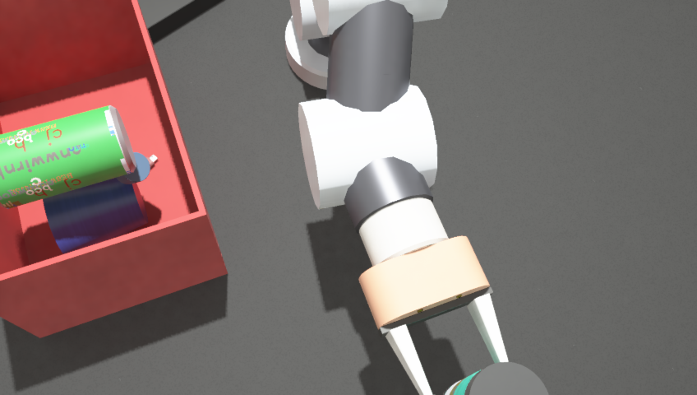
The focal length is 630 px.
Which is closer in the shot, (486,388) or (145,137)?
(486,388)

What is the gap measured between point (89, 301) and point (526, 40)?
628 mm

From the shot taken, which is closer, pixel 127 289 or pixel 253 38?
pixel 127 289

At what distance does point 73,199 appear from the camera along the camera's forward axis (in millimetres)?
630

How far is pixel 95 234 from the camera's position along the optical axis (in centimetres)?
64.0

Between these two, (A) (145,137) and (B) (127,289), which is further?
(A) (145,137)

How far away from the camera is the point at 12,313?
1.867 feet

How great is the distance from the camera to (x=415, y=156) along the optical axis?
1.736ft

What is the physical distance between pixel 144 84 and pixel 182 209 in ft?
0.58

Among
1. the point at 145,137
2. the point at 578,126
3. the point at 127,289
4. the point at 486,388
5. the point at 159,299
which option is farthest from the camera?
the point at 578,126

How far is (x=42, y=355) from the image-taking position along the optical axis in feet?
2.11

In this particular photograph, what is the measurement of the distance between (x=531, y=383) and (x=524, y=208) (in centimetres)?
35.5

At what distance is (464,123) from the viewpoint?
790 mm

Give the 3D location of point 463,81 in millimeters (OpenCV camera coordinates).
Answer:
(149, -149, 815)

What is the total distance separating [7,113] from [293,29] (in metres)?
0.35

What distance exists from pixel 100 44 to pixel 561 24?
598mm

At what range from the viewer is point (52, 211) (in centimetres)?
62.1

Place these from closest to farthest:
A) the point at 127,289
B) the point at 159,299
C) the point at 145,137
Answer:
1. the point at 127,289
2. the point at 159,299
3. the point at 145,137

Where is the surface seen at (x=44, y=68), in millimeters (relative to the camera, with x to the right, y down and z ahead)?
(-353, -149, 732)

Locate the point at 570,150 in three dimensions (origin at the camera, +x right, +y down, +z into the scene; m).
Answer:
(0.277, -0.059, 0.784)

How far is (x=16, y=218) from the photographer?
683 mm

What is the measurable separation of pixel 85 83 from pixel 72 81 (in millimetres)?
15

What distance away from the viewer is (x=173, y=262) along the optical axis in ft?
1.98
